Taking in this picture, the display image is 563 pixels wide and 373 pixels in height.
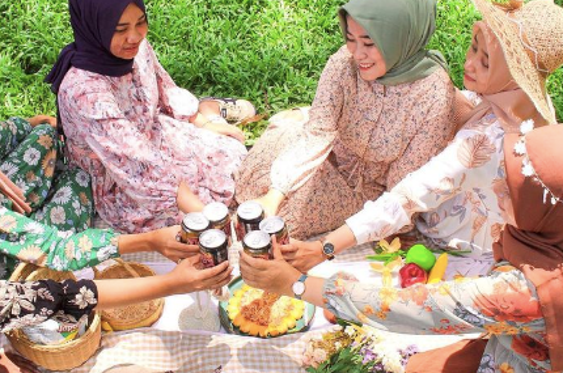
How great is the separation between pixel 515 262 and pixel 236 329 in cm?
164

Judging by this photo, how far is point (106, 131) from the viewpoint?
385 cm

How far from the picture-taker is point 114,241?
11.5 ft

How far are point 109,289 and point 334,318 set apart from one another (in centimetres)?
130

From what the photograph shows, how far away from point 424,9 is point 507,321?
72.6 inches

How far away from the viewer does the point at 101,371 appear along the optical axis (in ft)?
11.7

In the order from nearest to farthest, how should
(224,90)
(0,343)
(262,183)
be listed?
(0,343), (262,183), (224,90)

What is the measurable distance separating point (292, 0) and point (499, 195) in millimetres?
3639

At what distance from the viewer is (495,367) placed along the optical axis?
293 cm

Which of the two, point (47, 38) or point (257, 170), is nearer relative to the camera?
point (257, 170)

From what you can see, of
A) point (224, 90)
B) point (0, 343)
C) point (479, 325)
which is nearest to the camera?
point (479, 325)

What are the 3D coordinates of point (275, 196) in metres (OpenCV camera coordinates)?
(-0.03, 0.06, 3.79)

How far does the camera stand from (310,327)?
12.5 ft

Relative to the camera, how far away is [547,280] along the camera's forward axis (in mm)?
2524

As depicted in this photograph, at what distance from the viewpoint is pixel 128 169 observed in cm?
401

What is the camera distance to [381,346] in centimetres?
361

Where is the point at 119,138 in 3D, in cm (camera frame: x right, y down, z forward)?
(-95, -29, 389)

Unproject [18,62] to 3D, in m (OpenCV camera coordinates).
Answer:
(-2.11, -1.00, 5.26)

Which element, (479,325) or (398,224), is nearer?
(479,325)

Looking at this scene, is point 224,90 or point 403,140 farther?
point 224,90

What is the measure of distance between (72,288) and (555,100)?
392cm

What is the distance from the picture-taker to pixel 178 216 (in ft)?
13.8

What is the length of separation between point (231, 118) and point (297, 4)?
4.76 ft
